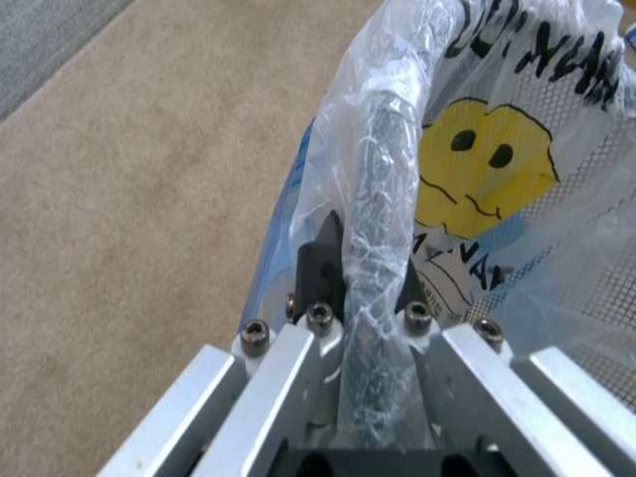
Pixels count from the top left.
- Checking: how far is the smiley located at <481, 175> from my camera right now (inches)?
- 7.6 inches
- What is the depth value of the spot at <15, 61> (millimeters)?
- 590 millimeters
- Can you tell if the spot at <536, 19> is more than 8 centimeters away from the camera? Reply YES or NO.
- YES
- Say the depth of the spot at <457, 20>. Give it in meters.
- 0.124 meters
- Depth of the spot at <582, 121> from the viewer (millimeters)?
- 160 millimeters
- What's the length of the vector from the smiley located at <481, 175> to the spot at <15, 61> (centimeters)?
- 80.0 centimeters
